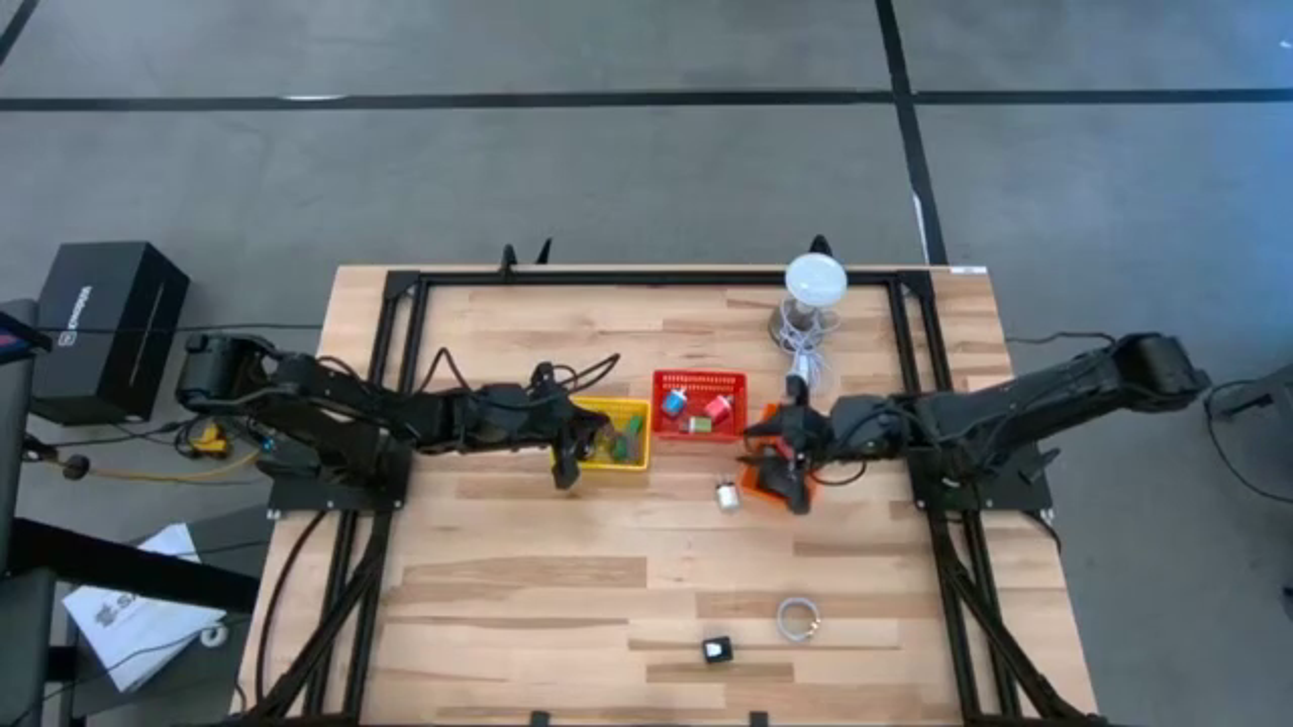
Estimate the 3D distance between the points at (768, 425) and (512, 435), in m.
0.347
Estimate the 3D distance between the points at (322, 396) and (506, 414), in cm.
20.4
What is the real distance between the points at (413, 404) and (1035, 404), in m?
0.733
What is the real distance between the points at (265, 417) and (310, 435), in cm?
6.8
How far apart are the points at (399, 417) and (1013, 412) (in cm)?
72.2
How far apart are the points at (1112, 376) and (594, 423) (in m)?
0.629
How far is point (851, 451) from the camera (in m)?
0.804
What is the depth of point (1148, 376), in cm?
71.2
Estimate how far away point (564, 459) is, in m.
0.866
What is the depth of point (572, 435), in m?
0.898
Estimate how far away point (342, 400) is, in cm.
73.3
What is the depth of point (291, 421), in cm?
78.6
